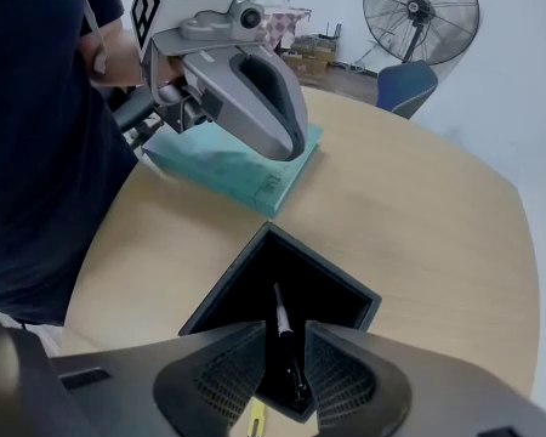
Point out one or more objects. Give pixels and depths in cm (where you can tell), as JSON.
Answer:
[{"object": "pen holder", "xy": [222, 291], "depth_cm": 10.0}, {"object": "black pen", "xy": [279, 311]}]

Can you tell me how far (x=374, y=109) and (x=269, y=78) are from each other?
37.2 centimetres

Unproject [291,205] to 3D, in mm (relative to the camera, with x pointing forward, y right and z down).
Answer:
(256, 26, -18)

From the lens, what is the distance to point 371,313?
0.306 ft

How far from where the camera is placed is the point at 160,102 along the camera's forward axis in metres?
0.132

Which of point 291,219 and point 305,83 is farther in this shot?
point 305,83

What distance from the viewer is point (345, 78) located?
6.067ft

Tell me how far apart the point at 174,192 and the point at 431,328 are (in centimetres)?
43.0

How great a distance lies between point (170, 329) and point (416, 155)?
51.8 cm

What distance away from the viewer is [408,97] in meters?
0.502

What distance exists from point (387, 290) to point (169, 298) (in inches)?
11.13

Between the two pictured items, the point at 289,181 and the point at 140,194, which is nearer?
the point at 289,181

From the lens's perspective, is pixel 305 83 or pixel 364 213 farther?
pixel 305 83

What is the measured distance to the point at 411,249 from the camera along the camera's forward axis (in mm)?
227

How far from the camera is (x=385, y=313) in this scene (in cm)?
19.2

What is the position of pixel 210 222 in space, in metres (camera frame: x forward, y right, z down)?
(0.246, -0.086, 0.005)

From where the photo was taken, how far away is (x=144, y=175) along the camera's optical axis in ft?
0.934

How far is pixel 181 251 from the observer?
0.229 m
